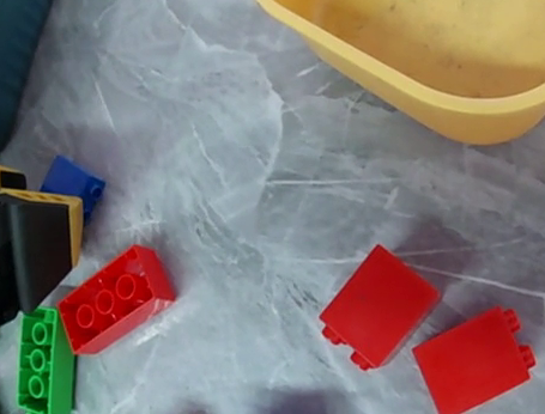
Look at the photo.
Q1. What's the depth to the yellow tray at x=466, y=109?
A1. Somewhere near 0.163 m.

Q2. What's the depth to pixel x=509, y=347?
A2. Somewhere near 0.169 m.

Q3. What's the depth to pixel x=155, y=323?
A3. Somewhere near 0.262 m.

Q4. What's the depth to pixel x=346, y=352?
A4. Somewhere near 0.221 m.

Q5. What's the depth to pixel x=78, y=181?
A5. Somewhere near 0.288 m.

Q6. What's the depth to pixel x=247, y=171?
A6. Somewhere near 0.263 m.

